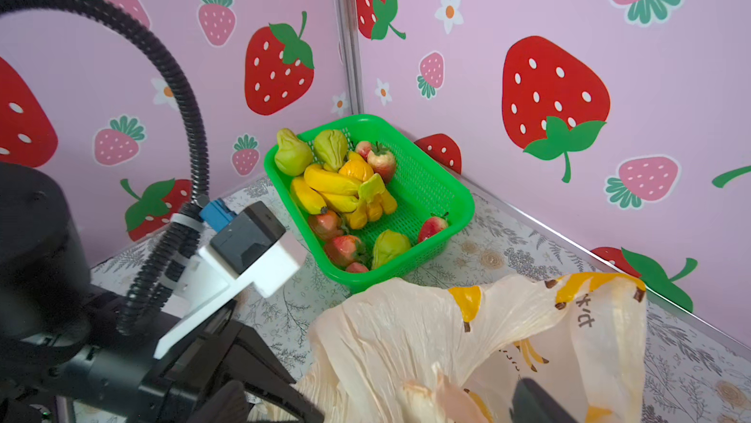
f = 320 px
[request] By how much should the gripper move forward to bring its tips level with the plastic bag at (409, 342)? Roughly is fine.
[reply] 116 mm
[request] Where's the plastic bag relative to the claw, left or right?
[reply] right
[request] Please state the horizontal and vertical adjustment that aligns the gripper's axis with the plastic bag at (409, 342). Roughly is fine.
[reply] right 24 mm, down 102 mm
